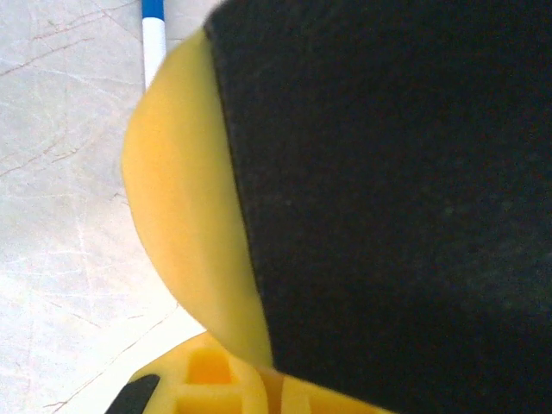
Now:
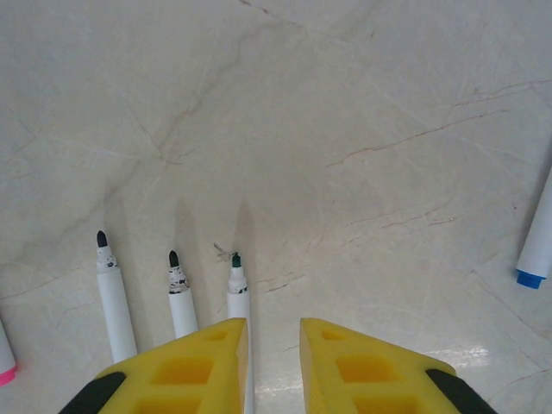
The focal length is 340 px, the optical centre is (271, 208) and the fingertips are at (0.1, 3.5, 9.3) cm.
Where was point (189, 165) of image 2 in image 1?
out of view
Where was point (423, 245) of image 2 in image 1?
[55, 182]
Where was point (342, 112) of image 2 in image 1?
out of view
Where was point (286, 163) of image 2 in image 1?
out of view
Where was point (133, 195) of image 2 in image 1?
out of view
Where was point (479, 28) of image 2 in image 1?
out of view
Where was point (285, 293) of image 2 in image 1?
out of view
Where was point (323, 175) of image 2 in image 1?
out of view
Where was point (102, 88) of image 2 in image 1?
out of view
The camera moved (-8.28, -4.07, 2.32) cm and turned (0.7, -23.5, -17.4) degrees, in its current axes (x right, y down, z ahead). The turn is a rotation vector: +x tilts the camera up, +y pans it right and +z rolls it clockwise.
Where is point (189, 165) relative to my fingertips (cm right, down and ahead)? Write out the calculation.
Match in image 1: out of view, so can't triangulate
Estimated depth: about 13.7 cm
Right of the camera = (x - centre x) * depth / focal length = (189 - 271) * 13.7 / 340 = -3.3 cm
Down from the camera = (y - centre y) * depth / focal length = (165 - 208) * 13.7 / 340 = -1.7 cm
From the fingertips = (right, down, depth) - fingertips = (-3.3, -1.7, 13.7) - (0.1, 3.5, 9.3) = (-3.4, -5.2, 4.4) cm
Is that point where the fingertips would close? no
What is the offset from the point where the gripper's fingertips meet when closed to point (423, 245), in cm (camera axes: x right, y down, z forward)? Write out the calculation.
Match in image 1: (55, 182)
Lens distortion: small
Without the rotation = (55, 182) rotated by (-0.7, 23.5, 17.4) degrees = (230, 154)
Disparity in x = 230 - 423 = -193 px
Pixels from centre = 230 - 271 = -41 px
Depth = (focal length * move right - pixels from centre * move ahead) / disparity = (340 * (-8.28) - (-41) * 2.32) / (-193) = (-2815.2 - (-95.12)) / (-193) = -2720.08 / (-193) = 14.1 cm
Right of the camera = (x - centre x) * depth / focal length = (423 - 271) * 14.1 / 340 = 6.3 cm
Down from the camera = (y - centre y) * depth / focal length = (245 - 208) * 14.1 / 340 = 1.5 cm
From the fingertips = (right, down, depth) - fingertips = (6.3, 1.5, 14.1) - (0.1, 3.5, 9.3) = (6.2, -2.0, 4.8) cm
Is that point where the fingertips would close? no
